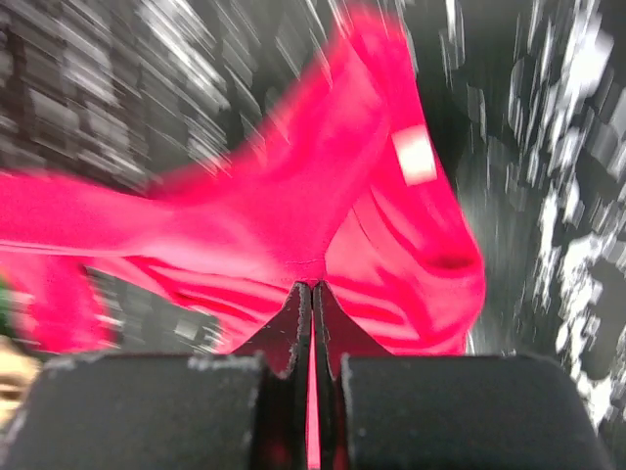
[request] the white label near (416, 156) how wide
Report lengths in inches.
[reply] 1.1 inches
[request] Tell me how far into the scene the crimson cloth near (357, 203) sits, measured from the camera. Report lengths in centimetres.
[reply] 33.4 centimetres
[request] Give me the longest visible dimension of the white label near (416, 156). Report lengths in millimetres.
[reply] 46 millimetres
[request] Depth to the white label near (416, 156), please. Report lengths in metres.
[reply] 0.315 metres
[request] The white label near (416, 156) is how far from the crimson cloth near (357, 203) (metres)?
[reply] 0.062 metres
